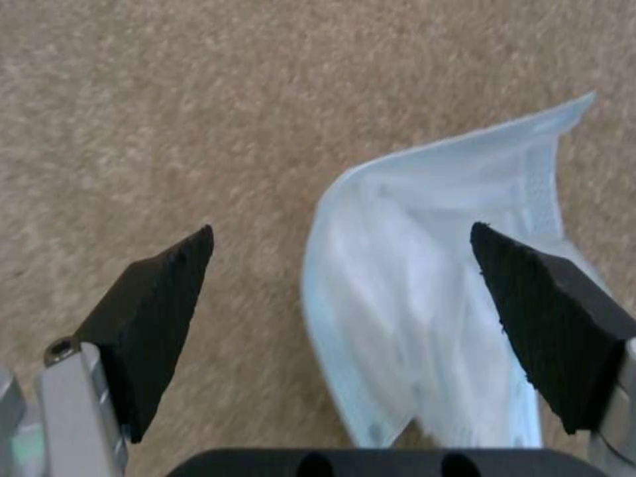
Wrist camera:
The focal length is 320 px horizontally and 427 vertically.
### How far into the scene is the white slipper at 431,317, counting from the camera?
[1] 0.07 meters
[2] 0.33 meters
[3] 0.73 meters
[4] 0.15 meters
[4] 0.15 meters

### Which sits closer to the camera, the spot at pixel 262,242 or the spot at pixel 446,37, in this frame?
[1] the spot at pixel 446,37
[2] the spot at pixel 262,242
[2] the spot at pixel 262,242

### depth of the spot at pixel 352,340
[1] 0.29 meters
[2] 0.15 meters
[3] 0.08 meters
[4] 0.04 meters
[2] 0.15 meters

